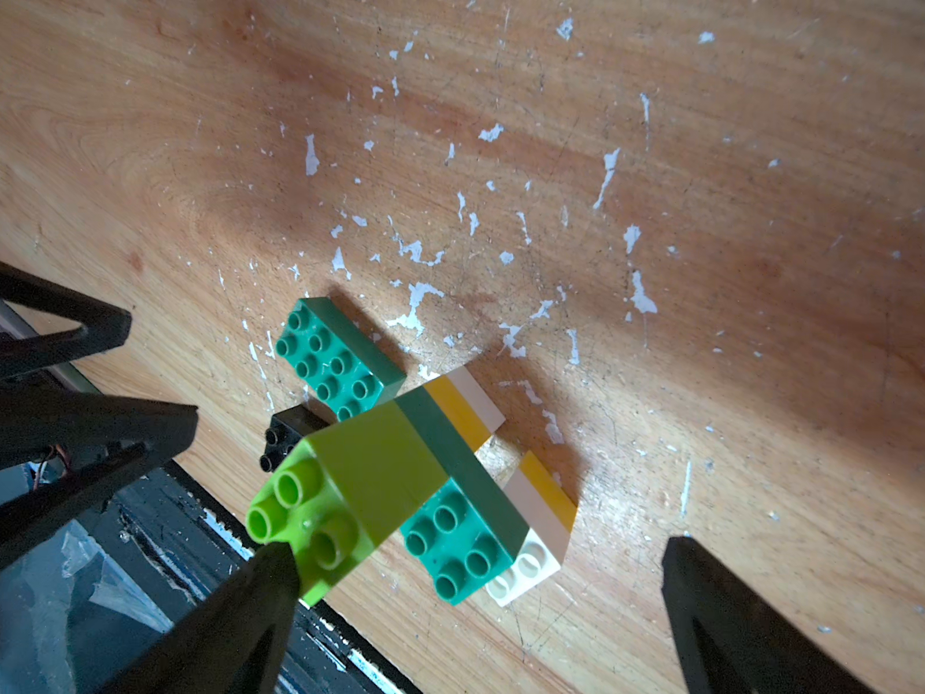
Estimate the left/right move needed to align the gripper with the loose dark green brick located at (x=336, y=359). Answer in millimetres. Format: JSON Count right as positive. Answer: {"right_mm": -71}
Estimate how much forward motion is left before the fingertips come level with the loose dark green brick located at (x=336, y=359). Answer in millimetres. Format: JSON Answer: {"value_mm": 101}
